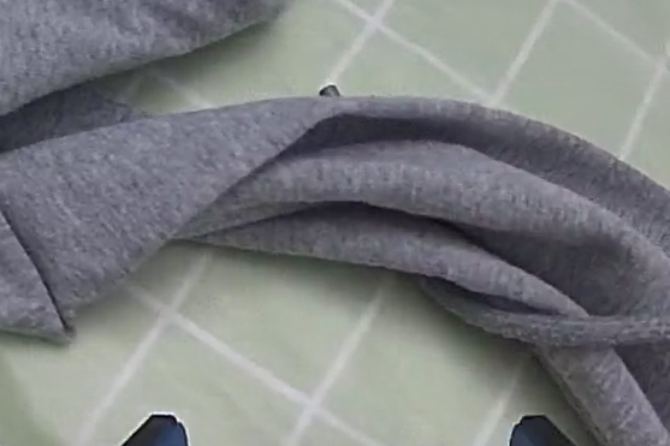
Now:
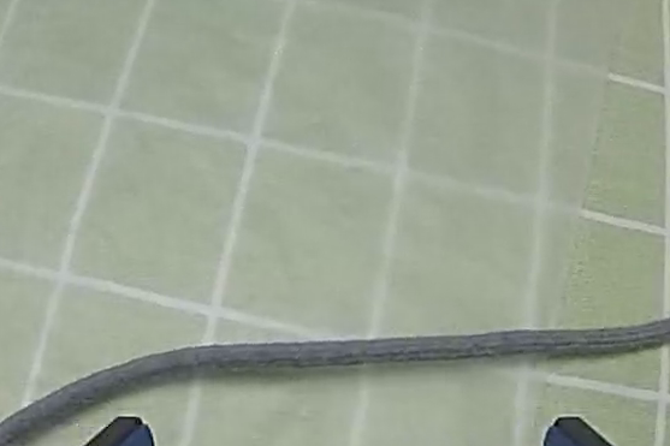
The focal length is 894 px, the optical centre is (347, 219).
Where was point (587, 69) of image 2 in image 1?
out of view
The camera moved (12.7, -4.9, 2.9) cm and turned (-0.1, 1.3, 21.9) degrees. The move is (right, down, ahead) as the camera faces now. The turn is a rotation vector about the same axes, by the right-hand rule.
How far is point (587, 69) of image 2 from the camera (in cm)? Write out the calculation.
Match in image 1: out of view, so can't triangulate
Depth ≈ 25.5 cm
